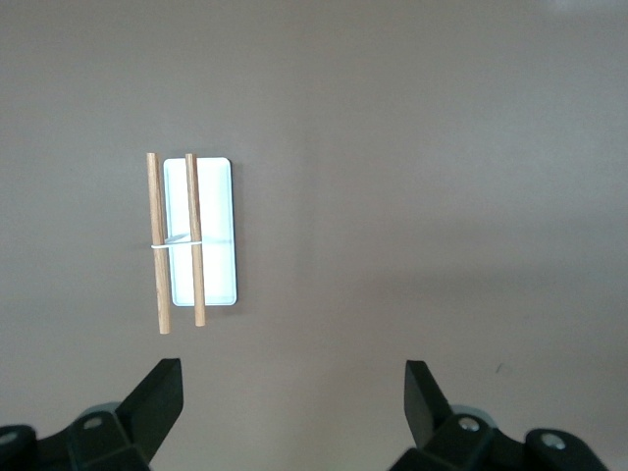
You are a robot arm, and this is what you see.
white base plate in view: yes
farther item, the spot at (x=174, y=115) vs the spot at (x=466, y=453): spot at (x=174, y=115)
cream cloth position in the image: not visible
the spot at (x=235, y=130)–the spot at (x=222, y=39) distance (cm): 13.9
